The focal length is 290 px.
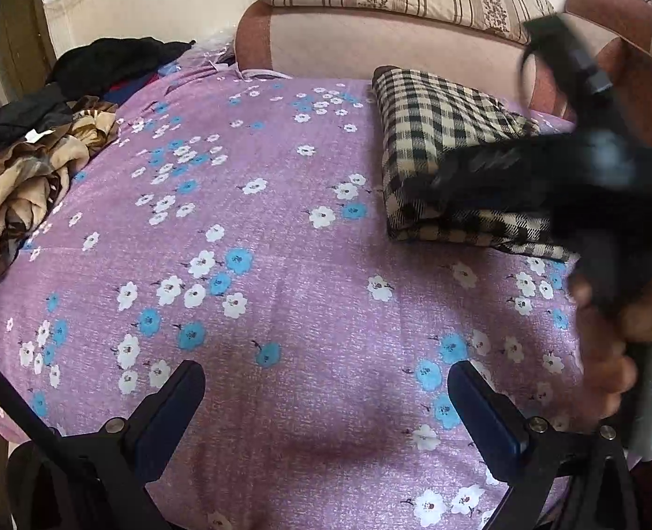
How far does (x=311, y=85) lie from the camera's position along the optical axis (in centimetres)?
48.6

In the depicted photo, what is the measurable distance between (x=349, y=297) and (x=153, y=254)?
0.18 m

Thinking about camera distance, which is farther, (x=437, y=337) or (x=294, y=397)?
(x=437, y=337)

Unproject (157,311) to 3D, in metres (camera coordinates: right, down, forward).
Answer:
(-0.134, 0.035, 0.198)

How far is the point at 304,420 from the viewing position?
0.510ft

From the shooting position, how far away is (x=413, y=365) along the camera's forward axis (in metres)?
0.17

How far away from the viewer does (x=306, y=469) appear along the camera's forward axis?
0.14m

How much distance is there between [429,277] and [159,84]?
25.84 inches

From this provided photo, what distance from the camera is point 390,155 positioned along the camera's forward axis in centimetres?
25.5

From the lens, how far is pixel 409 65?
19.98 inches

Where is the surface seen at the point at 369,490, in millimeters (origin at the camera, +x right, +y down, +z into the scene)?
(26, 134, 132)

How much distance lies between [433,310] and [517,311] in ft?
0.26

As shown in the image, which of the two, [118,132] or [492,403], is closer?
[492,403]

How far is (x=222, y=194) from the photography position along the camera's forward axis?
28.5 cm

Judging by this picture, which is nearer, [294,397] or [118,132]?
[294,397]

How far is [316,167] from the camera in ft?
1.02

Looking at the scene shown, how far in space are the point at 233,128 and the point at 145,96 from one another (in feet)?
1.01

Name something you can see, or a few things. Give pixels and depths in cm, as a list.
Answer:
- purple flowered bedsheet (282, 267): 22.6 cm
- pink headboard (376, 41): 47.9 cm
- folded black-and-beige checked garment (441, 139): 25.1 cm
